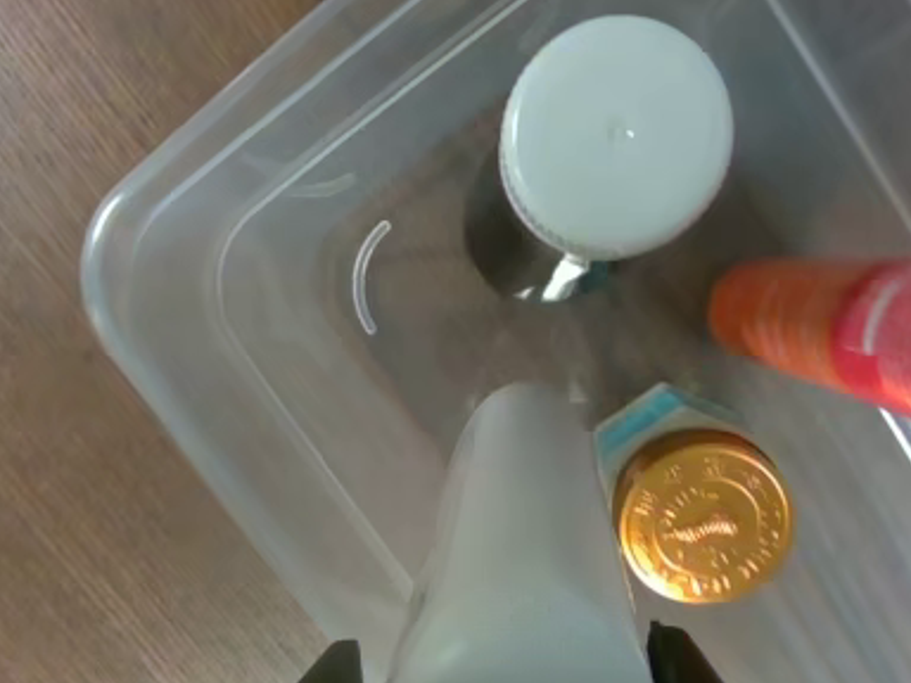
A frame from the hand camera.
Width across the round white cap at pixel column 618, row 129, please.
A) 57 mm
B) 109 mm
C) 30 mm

C)

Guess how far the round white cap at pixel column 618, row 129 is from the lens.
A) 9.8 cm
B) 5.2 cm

A)

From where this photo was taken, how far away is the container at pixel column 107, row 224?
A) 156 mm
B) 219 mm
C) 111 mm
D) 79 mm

B)

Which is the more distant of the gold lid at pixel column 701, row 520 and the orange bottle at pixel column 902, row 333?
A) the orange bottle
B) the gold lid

B)

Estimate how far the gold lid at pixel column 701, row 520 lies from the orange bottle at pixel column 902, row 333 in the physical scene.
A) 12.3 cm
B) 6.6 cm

B)

